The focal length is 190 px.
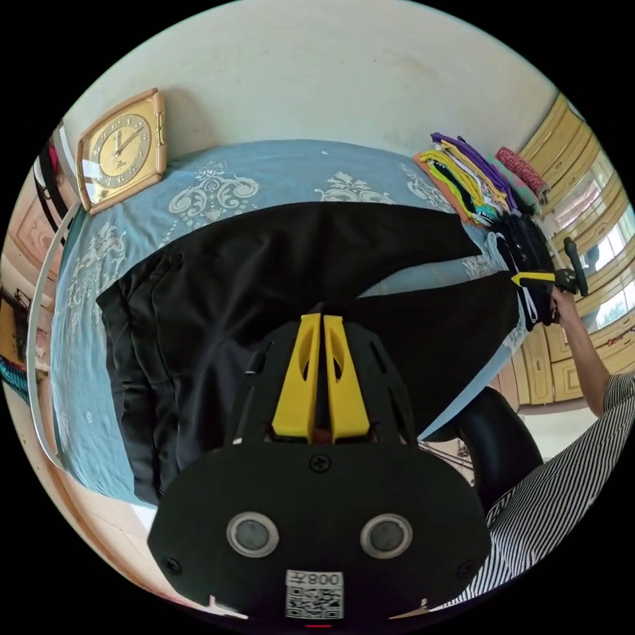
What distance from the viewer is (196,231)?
1.201 feet

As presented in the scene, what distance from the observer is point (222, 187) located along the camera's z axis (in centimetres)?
44.5

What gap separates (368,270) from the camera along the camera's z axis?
428 mm

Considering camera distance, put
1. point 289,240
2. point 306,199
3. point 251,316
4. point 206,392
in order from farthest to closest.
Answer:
1. point 306,199
2. point 289,240
3. point 251,316
4. point 206,392

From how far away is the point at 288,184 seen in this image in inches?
19.30

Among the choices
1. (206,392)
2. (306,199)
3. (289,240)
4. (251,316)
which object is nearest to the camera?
(206,392)

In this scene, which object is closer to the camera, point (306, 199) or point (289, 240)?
point (289, 240)

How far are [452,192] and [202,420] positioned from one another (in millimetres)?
1229

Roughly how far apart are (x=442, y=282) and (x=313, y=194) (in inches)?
18.79

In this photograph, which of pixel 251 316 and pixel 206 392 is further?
pixel 251 316

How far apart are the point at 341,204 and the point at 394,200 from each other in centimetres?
25.4

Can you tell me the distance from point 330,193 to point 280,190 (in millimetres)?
158

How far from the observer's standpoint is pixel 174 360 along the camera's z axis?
281 millimetres

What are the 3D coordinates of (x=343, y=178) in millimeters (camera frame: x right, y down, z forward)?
(85, -517, 549)

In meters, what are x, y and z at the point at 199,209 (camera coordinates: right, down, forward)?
(-0.347, -0.326, 0.408)

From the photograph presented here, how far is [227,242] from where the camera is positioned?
37.7 cm

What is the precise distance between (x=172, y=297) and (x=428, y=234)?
0.747 metres

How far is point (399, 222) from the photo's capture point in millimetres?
508

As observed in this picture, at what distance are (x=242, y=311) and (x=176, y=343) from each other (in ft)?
0.487

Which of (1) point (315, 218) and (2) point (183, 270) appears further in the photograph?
(1) point (315, 218)

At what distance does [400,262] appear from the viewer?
459mm

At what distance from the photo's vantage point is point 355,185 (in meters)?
0.549

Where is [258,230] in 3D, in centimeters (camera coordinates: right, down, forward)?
(-14.6, -22.0, 39.9)
